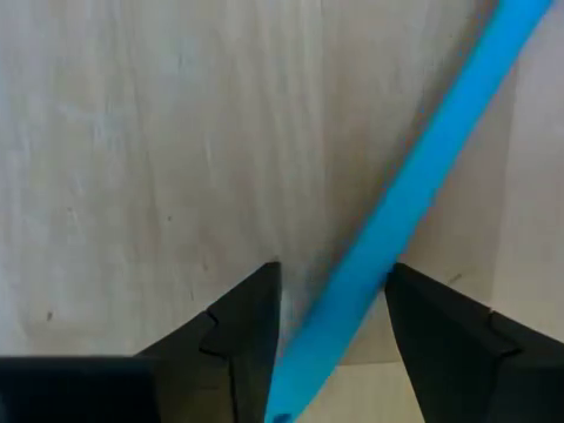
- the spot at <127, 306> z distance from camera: 10.4 centimeters
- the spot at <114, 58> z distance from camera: 8.2 centimeters
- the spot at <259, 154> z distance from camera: 9.0 centimeters
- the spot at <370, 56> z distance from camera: 8.2 centimeters
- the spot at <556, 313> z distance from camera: 10.7 centimeters
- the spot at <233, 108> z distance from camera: 8.6 centimeters
